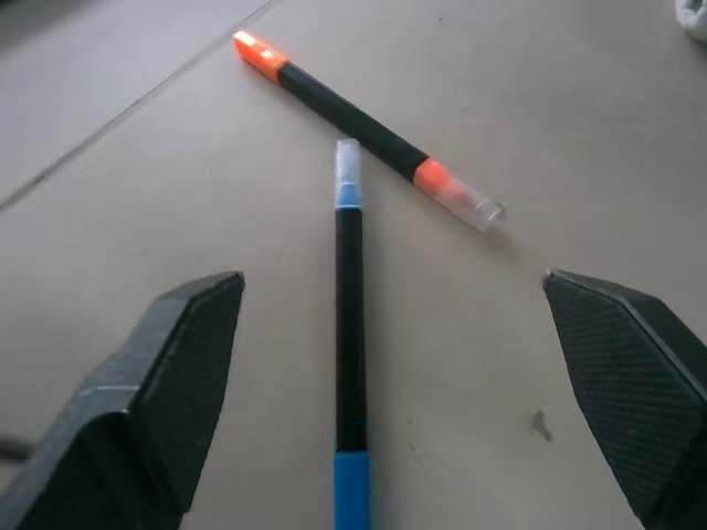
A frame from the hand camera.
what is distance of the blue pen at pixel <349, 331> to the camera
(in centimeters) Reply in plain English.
The blue pen at pixel <349, 331> appears at a camera distance of 12.6cm.
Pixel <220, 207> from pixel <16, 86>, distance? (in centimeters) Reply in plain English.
A straight line from pixel <220, 207> to pixel <16, 86> would be 11.3cm long.
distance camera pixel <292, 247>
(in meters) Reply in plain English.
Pixel <292, 247> has a depth from the camera of 0.140m.
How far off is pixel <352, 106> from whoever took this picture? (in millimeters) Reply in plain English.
Looking through the camera, pixel <352, 106> is about 164mm away.
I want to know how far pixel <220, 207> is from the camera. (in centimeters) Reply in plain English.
Pixel <220, 207> appears at a camera distance of 14.8cm.
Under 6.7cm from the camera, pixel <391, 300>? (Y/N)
N.
